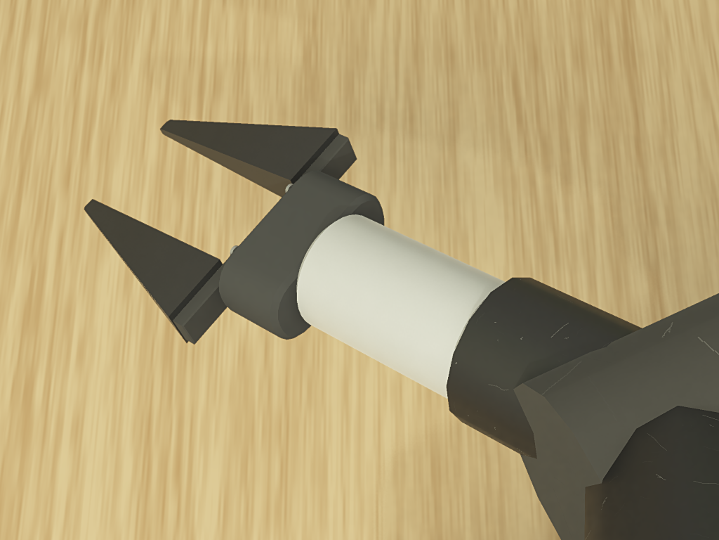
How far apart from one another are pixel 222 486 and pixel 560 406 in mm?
284

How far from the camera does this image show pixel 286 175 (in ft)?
1.67

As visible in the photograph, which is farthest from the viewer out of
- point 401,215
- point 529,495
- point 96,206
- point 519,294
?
point 401,215

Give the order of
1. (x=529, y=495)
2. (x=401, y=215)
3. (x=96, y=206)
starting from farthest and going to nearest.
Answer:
(x=401, y=215) → (x=529, y=495) → (x=96, y=206)

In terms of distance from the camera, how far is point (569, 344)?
0.41 metres

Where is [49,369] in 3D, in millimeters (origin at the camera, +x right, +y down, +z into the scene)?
(-158, 51, 648)

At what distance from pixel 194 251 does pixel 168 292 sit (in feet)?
0.07

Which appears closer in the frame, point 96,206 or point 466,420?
point 466,420

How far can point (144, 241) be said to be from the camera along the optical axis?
1.689 ft

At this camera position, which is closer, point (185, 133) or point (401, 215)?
point (185, 133)

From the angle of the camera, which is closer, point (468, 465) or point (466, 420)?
point (466, 420)

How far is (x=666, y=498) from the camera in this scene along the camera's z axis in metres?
0.34

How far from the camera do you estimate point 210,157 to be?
1.790 feet

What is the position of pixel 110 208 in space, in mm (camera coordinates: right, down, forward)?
(-105, -26, 536)

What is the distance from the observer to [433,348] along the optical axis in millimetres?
432

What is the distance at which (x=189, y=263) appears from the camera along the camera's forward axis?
497 millimetres

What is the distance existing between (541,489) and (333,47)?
1.245 ft

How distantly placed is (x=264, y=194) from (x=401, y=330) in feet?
0.89

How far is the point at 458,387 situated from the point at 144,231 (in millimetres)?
163

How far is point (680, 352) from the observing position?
15.14 inches

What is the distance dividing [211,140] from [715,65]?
1.106 feet

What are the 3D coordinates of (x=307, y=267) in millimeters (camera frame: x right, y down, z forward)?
(-19, -1, 465)

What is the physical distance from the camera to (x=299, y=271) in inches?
18.50
